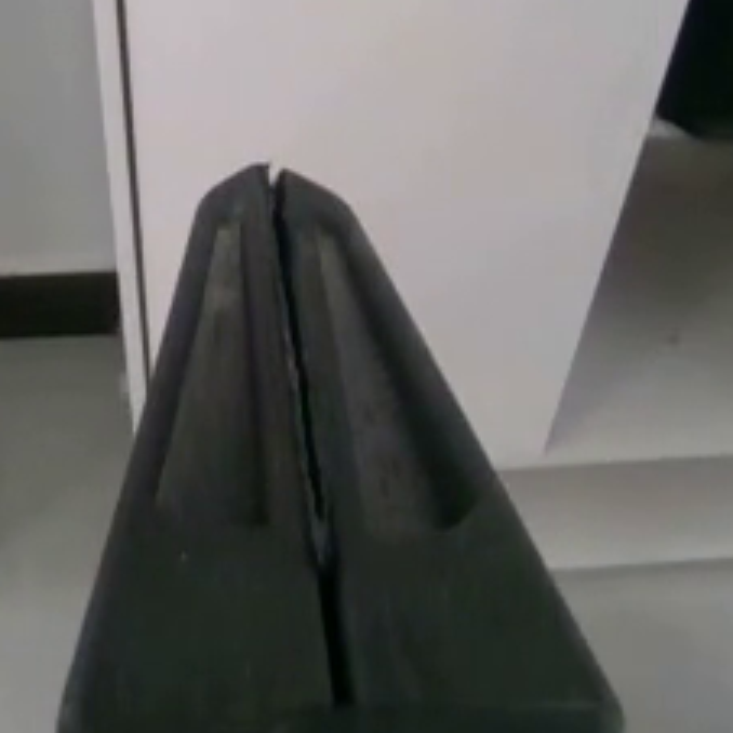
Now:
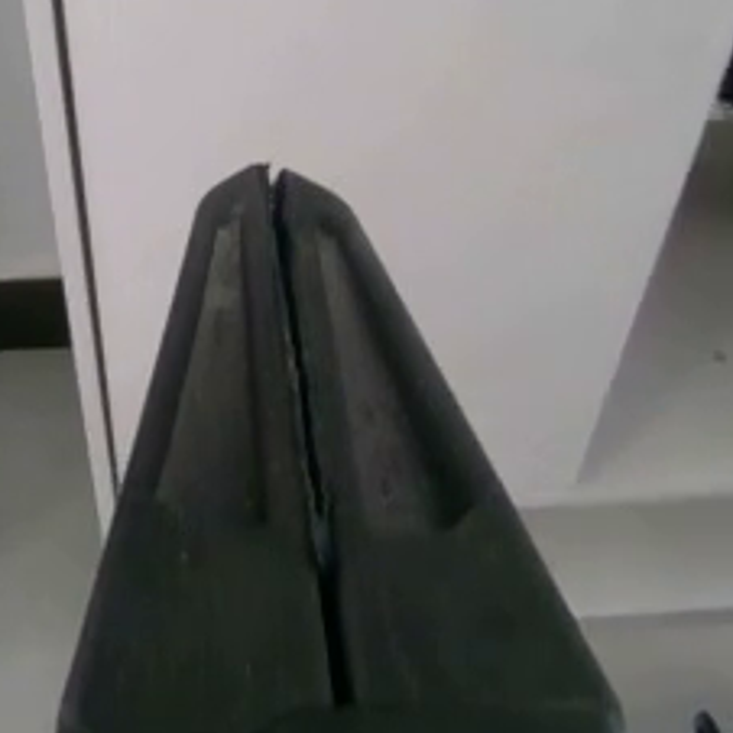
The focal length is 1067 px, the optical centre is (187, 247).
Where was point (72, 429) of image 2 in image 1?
[103, 408]
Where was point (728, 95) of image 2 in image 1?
[667, 112]
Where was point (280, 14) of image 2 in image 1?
[299, 55]
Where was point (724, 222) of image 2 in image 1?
[676, 226]
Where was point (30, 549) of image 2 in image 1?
[69, 512]
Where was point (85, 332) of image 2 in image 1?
[133, 313]
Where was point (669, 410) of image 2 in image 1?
[627, 386]
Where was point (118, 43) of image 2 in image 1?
[169, 78]
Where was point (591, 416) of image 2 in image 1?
[557, 387]
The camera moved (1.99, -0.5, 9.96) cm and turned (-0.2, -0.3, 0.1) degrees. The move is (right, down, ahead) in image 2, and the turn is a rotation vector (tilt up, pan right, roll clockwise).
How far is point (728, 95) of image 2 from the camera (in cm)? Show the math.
In image 1: (667, 112)
Lens distortion: small
With the camera's turn undone = (667, 112) rotated by (0.2, 0.3, -0.1) degrees = (674, 107)
Parallax in x = 674 - 728 = -54 px
Pixels from centre = 674 - 187 = 487 px
Depth = (focal length * move right - pixels from centre * move ahead) / parallax = (1067 * 1.99 - 487 * 9.96) / (-54) = (2123.33 - 4850.52) / (-54) = -2727.19 / (-54) = 50.5 cm
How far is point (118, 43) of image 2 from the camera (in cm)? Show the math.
In image 1: (169, 78)
Lens distortion: small
With the camera's turn undone = (169, 78) rotated by (0.2, 0.3, -0.1) degrees = (174, 74)
Parallax in x = 174 - 118 = 56 px
Pixels from centre = 174 - 187 = -13 px
Depth = (focal length * move right - pixels from centre * move ahead) / parallax = (1067 * 1.99 - (-13) * 9.96) / 56 = (2123.33 - (-129.48)) / 56 = 2252.81 / 56 = 40.2 cm
